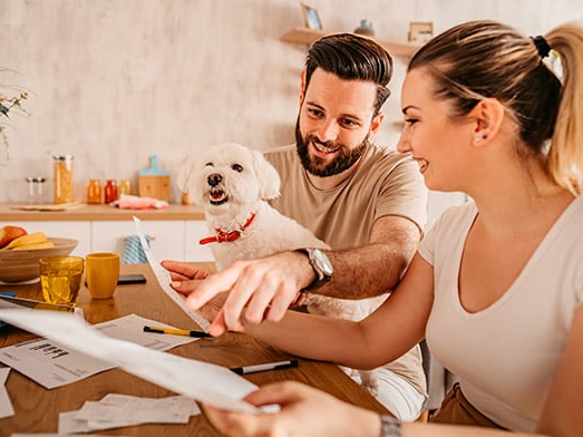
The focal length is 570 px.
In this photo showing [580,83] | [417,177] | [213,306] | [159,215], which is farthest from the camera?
[159,215]

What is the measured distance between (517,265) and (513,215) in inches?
3.7

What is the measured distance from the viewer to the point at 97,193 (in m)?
3.59

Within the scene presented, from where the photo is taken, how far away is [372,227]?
159 centimetres

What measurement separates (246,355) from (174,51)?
3.12m

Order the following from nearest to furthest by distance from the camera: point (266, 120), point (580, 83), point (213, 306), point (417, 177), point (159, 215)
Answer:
point (580, 83)
point (213, 306)
point (417, 177)
point (159, 215)
point (266, 120)

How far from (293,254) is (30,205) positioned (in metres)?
2.77

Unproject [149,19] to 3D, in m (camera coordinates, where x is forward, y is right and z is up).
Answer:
(3.68, -0.92, 1.29)

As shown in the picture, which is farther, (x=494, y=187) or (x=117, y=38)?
(x=117, y=38)

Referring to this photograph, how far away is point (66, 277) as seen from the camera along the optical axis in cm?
122

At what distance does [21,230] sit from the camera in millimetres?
1520

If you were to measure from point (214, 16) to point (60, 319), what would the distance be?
351cm

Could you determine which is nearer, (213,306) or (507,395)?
(507,395)

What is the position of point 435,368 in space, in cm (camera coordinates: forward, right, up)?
(200, 50, -52)

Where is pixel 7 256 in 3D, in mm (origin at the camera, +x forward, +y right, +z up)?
(1392, -701, -95)

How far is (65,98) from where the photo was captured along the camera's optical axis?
3593 millimetres

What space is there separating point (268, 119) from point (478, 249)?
2.96 metres

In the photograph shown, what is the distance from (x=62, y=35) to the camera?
11.6 feet

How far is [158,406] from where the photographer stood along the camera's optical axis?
787 millimetres

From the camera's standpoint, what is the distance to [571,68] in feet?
3.28

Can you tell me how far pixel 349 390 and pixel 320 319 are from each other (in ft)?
0.93

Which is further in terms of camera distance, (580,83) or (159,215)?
(159,215)

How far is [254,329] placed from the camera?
3.58 feet
